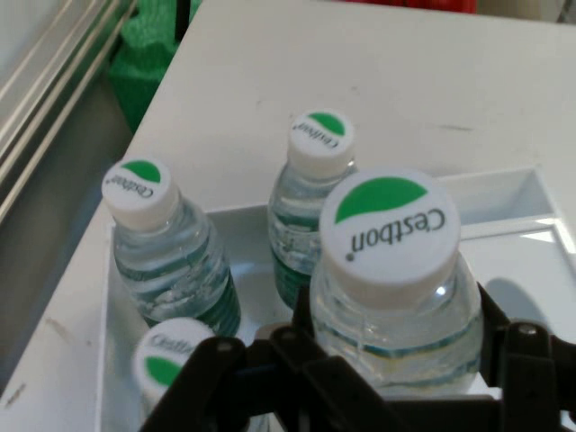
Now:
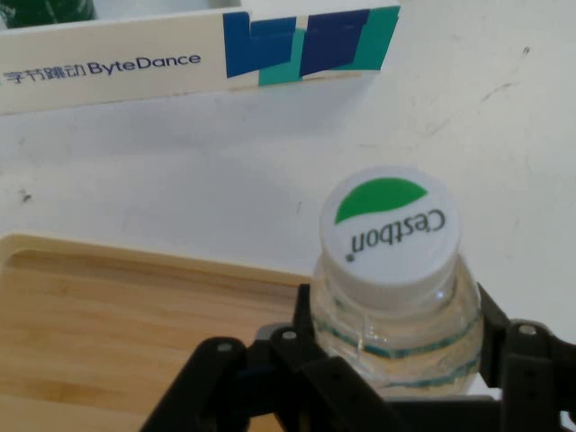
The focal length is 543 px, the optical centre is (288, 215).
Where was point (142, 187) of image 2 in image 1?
out of view
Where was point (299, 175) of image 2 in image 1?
out of view
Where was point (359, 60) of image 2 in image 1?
out of view
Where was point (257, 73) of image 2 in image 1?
out of view
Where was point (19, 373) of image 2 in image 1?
out of view
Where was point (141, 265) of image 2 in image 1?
out of view
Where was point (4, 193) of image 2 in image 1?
out of view
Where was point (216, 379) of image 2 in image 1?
on the gripper
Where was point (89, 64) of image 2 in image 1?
out of view
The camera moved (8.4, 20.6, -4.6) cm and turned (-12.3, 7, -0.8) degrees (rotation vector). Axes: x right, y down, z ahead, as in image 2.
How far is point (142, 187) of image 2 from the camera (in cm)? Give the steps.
Match in image 1: out of view, so can't triangulate
Depth ~ 37.5 cm
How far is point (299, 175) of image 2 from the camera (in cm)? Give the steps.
Match in image 1: out of view, so can't triangulate
Depth ~ 38.4 cm
